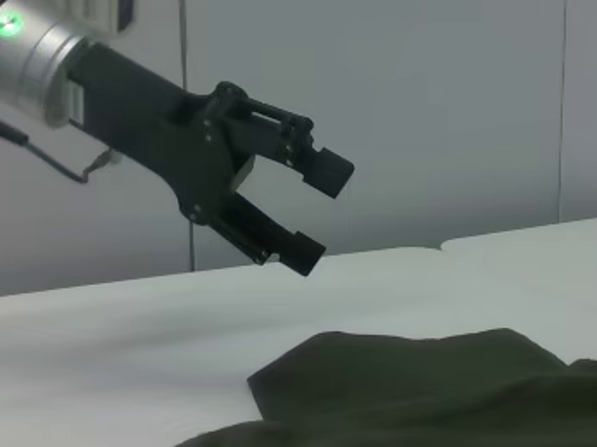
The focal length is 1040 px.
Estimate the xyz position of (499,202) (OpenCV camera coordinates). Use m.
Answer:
(0.199, -0.021, 1.030)

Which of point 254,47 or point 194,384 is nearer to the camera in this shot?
point 194,384

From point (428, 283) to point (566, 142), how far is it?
12.50 inches

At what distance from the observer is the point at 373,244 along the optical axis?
0.987m

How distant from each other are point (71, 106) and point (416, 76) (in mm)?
471

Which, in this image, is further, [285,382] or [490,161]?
[490,161]

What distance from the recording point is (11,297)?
2.629ft

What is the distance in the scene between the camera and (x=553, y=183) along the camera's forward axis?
41.26 inches

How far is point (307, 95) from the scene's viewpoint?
3.055ft

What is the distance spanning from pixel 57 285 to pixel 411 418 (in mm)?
435

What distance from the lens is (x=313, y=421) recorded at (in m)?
0.526

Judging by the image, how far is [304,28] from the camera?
91.7 cm

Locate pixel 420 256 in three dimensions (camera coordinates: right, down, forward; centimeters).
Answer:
(10.4, 2.8, 89.4)

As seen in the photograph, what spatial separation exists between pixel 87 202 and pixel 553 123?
0.464 metres

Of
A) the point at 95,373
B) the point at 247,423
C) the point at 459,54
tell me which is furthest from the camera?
the point at 459,54

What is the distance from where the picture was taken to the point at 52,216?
86.9 cm

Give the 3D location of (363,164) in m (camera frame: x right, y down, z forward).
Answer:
(0.060, -0.054, 0.965)

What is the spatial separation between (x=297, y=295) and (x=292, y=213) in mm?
175

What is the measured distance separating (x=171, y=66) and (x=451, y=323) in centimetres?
33.7

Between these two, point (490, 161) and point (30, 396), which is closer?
point (30, 396)

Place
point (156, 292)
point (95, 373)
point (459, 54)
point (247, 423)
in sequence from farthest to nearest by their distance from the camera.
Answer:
1. point (459, 54)
2. point (156, 292)
3. point (95, 373)
4. point (247, 423)

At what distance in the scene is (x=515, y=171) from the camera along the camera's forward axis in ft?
3.373

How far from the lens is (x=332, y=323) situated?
719 millimetres
